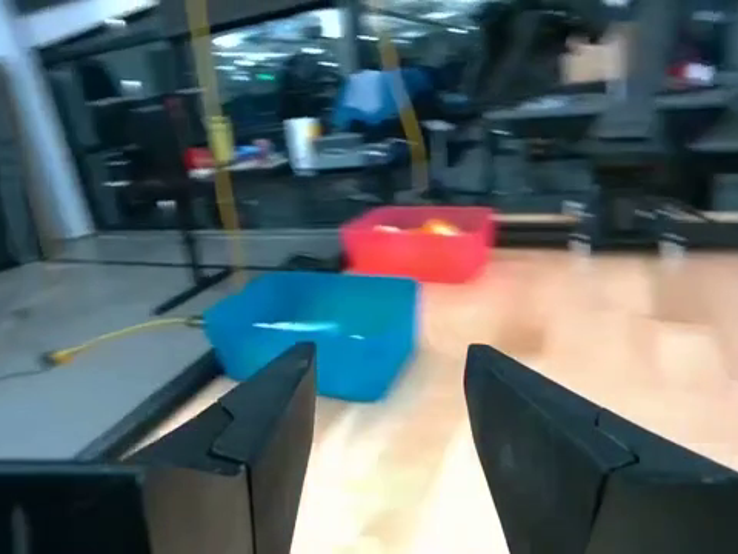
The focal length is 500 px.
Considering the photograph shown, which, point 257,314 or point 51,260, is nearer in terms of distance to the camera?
point 257,314

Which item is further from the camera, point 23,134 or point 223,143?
point 23,134

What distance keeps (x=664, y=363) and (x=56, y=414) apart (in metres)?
2.335

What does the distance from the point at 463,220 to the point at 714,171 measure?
603mm

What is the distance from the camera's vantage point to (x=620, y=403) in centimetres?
38.8

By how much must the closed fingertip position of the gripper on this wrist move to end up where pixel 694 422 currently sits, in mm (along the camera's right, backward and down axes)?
(225, -250, 83)

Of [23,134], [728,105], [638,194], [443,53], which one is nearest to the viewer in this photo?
[638,194]

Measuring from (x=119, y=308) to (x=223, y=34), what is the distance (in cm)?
189.1

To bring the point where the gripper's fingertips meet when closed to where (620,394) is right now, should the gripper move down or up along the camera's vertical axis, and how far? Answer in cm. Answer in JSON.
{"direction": "down", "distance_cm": 7.3}

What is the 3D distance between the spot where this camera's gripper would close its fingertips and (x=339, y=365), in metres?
0.310

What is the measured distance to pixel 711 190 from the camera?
100.7 centimetres

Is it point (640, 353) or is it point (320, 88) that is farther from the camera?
point (320, 88)

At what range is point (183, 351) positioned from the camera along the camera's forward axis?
248.9 centimetres

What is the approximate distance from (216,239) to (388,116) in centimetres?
238.6

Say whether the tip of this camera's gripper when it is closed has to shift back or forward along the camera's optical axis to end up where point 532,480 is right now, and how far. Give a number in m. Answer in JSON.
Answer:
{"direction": "back", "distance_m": 0.034}

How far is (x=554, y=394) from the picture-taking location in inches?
3.15

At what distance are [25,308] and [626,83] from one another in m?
3.925

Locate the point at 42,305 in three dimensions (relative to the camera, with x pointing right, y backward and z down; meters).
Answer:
(-2.306, -3.389, 0.201)

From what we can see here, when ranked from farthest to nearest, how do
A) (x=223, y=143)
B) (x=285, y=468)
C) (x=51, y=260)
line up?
(x=51, y=260)
(x=223, y=143)
(x=285, y=468)

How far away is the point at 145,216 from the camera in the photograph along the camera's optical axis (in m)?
4.722

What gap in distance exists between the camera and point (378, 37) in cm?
306.1

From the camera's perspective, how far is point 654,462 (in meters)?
0.060

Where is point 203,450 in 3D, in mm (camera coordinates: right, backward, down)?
(-21, -61, 22)

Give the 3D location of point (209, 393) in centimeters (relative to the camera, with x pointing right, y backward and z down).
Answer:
(-15.2, -46.5, 11.0)

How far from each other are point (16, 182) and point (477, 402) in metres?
4.954

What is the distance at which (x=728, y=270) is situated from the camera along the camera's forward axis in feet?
1.932

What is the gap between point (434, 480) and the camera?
33.5cm
